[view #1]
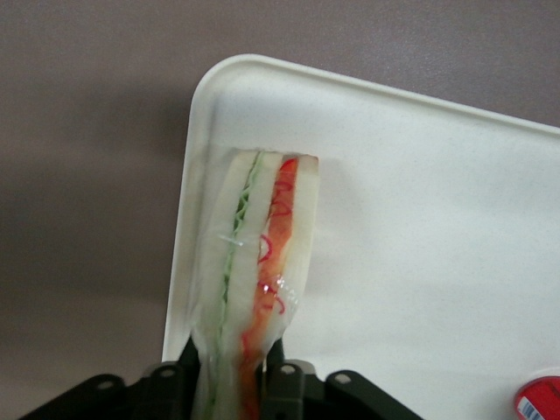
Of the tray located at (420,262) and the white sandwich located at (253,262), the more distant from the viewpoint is the tray.
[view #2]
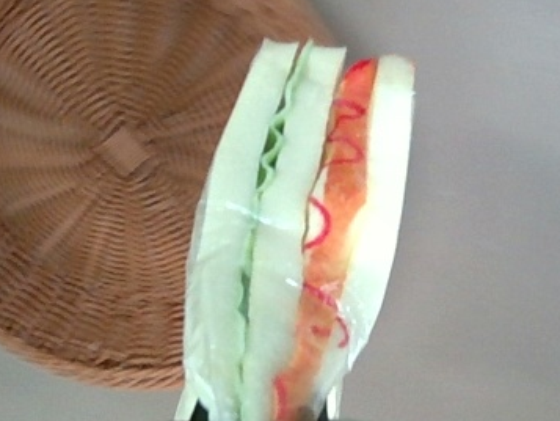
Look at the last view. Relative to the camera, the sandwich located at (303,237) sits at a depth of 13.9cm.
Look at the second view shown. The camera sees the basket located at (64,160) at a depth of 39.3cm.
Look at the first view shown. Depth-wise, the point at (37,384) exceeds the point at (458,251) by 5.1cm.
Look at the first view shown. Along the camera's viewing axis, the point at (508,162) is 20.2cm out.
